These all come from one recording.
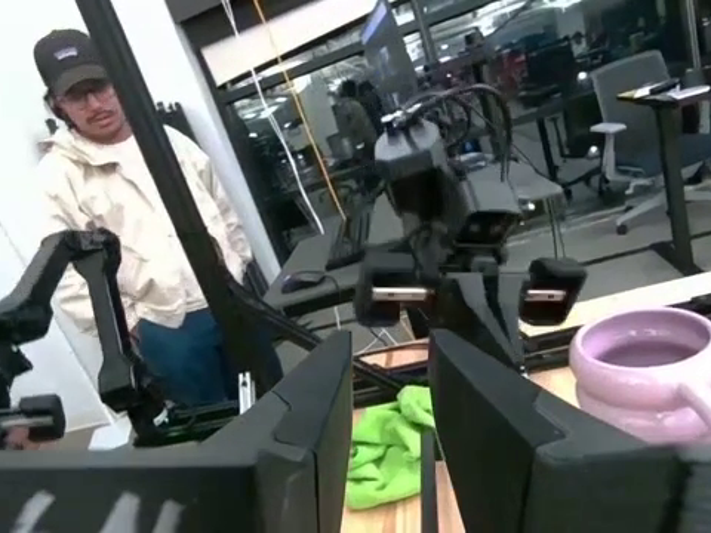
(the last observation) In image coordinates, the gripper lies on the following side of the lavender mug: left.
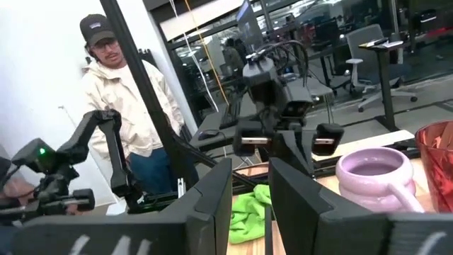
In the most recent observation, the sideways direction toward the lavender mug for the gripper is right.
